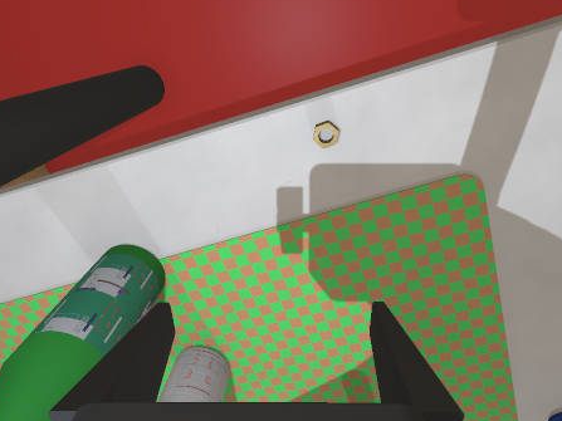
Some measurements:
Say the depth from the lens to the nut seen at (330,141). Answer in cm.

27.6

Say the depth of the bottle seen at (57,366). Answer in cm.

22.4

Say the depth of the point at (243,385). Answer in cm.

39.5

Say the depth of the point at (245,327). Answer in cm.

36.2

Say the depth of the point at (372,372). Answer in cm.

37.3

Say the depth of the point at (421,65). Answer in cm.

25.7

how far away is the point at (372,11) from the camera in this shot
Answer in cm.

79.9

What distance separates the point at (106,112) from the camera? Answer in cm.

65.8

